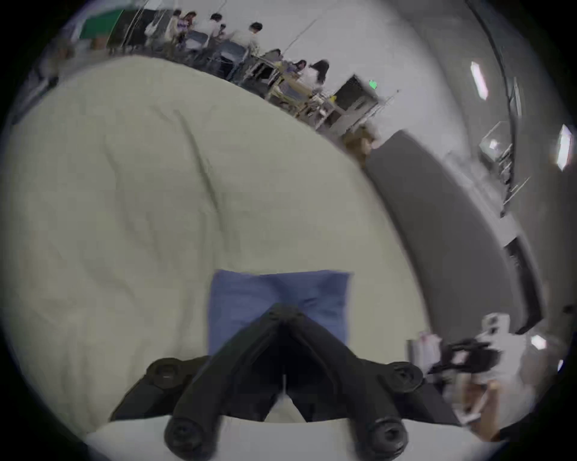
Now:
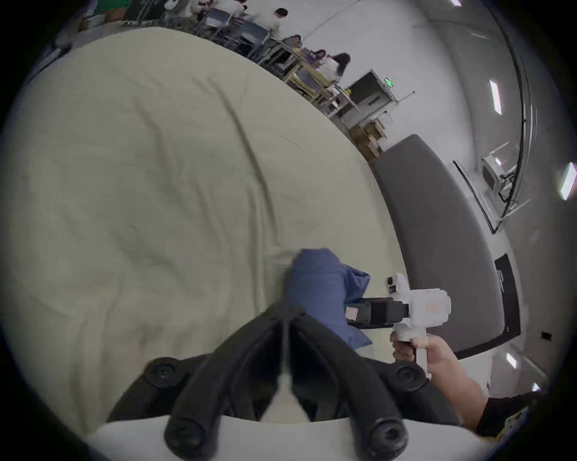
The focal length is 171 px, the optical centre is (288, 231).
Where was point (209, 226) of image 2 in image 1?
[160, 249]
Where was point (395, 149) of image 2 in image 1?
[384, 148]
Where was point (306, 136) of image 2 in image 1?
[279, 148]
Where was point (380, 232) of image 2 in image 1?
[372, 235]
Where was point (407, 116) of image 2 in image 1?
[396, 114]
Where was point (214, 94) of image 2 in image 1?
[179, 123]
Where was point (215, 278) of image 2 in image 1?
[164, 296]
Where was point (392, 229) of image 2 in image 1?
[389, 230]
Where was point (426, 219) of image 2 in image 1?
[423, 214]
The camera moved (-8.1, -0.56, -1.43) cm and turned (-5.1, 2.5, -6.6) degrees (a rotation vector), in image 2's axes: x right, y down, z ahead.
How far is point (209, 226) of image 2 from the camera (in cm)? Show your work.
Match in image 1: (160, 249)
Lens distortion: too large to triangulate
Estimated depth ~ 19.1 cm
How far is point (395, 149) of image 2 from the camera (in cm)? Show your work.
Match in image 1: (384, 148)
Lens distortion: too large to triangulate
Estimated depth ~ 108.8 cm
